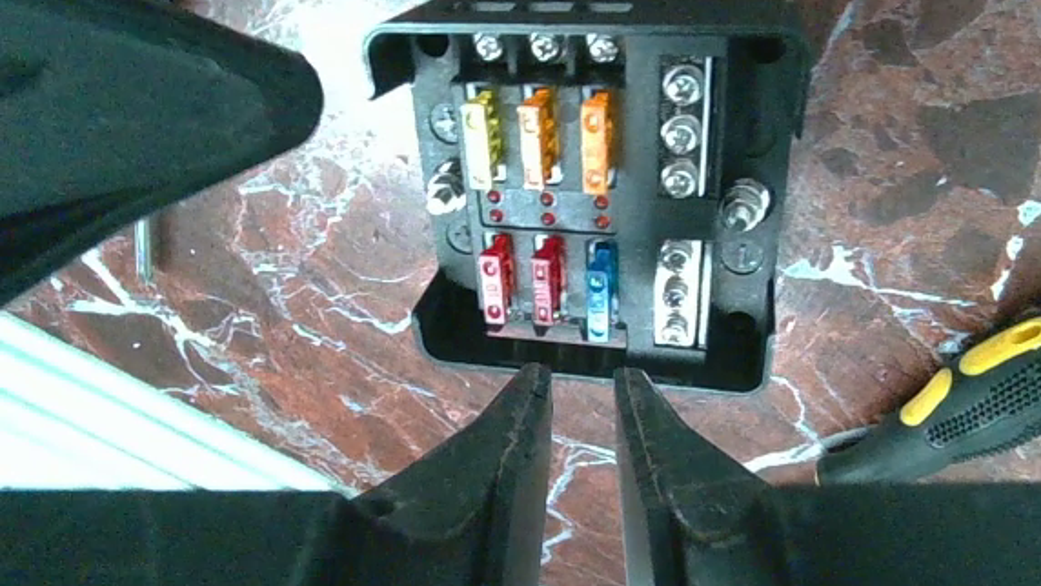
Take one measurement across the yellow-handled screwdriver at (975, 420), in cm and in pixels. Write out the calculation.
Real span ≈ 2.3 cm
Opposite edges: (947, 364), (992, 454)
Span in pixels = sqrt((992 - 947)^2 + (454 - 364)^2) = 101 px
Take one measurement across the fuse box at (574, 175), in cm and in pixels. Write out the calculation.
Real span ≈ 8.7 cm
Opposite edges: (420, 159), (784, 197)
Span in pixels = sqrt((784 - 420)^2 + (197 - 159)^2) = 366 px
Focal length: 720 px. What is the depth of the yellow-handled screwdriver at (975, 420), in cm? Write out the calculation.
Distance = focal length * real span / span in pixels = 720 * 2.3 / 101 = 16.4 cm
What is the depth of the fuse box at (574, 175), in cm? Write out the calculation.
Distance = focal length * real span / span in pixels = 720 * 8.7 / 366 = 17.1 cm
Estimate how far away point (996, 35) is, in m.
0.146
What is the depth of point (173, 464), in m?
0.289
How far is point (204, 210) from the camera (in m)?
0.215
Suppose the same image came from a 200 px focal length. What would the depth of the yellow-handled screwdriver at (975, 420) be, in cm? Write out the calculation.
Distance = focal length * real span / span in pixels = 200 * 2.3 / 101 = 4.6 cm
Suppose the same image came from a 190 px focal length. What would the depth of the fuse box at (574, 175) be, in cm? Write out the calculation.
Distance = focal length * real span / span in pixels = 190 * 8.7 / 366 = 4.5 cm
